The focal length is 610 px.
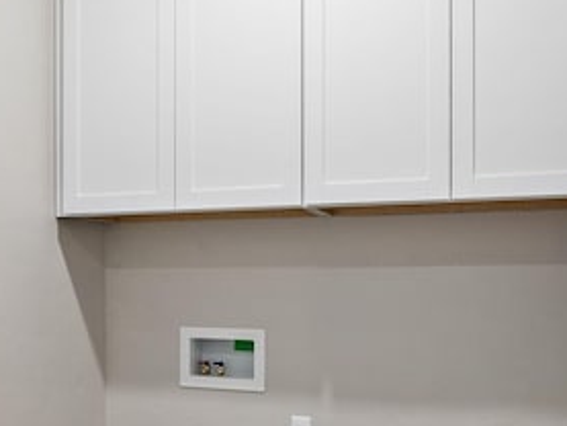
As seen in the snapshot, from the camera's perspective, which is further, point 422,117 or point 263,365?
point 263,365

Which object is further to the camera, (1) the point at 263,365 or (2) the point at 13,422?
(1) the point at 263,365

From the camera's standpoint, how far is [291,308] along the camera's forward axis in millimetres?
2093

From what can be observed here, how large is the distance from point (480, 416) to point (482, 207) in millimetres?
654

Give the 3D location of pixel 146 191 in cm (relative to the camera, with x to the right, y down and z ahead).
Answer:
(-44, -6, 195)

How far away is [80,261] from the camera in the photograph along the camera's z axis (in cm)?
217

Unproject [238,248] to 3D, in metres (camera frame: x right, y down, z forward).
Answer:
(-0.16, 0.13, 2.17)

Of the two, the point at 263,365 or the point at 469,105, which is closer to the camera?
the point at 469,105

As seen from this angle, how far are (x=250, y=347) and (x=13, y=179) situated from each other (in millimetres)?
951

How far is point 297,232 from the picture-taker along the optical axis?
6.92 ft

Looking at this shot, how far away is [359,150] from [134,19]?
853 millimetres

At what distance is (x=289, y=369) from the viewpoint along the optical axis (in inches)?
81.6

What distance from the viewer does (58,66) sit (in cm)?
207

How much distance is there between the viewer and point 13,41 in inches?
75.0

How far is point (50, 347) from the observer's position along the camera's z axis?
196 centimetres

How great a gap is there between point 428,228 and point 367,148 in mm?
400

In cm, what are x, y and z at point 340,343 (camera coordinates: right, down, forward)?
(19, 44, 203)

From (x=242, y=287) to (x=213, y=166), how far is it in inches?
19.0

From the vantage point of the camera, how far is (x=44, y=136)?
2.02 metres

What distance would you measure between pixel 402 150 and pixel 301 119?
0.31 meters

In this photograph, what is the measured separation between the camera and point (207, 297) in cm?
219
